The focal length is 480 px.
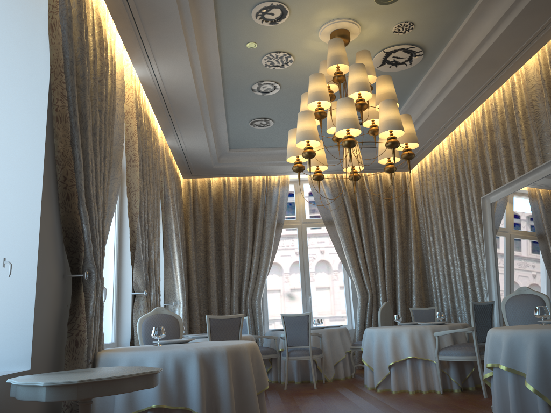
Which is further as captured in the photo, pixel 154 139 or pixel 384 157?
pixel 154 139

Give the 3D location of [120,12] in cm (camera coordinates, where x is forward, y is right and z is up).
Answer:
(473, -154, 193)

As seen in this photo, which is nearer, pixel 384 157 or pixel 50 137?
pixel 50 137

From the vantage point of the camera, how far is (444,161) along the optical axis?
9075mm

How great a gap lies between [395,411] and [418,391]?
1314 millimetres

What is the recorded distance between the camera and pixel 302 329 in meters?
7.29

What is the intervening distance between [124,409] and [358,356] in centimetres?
670

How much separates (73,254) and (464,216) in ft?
21.8

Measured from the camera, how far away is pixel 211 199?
33.1 ft

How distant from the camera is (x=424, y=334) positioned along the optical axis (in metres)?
6.30

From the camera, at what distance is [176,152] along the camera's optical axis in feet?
28.3

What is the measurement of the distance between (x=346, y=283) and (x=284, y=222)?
187 centimetres

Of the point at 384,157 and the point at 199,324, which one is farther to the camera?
the point at 199,324

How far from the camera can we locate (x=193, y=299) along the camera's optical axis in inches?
374

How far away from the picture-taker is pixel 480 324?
5.87 metres

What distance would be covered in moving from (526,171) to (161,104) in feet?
16.5

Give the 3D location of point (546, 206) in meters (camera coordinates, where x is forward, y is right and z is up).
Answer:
(5.61, 3.19, 0.00)

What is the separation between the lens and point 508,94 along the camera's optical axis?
681 centimetres

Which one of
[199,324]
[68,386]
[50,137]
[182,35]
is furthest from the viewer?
[199,324]

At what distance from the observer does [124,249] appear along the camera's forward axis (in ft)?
20.5

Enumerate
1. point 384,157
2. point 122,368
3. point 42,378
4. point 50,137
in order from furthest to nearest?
point 384,157, point 50,137, point 122,368, point 42,378

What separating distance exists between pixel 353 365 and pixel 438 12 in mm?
5650

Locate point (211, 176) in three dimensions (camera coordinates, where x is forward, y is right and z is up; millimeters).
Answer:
(10070, -1346, 642)
